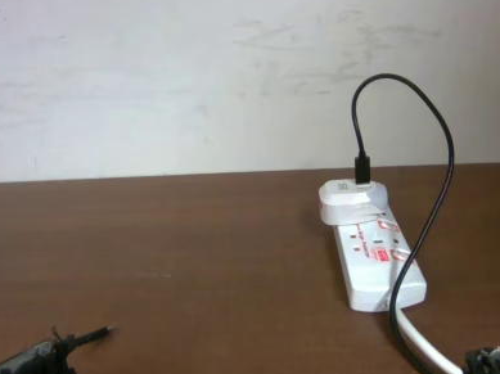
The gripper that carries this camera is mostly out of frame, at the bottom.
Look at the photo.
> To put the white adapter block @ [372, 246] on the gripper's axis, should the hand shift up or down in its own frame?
It's down in the gripper's frame.
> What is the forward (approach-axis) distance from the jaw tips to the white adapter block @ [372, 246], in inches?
About 10.7 in along the axis.
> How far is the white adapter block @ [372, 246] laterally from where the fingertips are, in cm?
About 9.4 cm to the right.
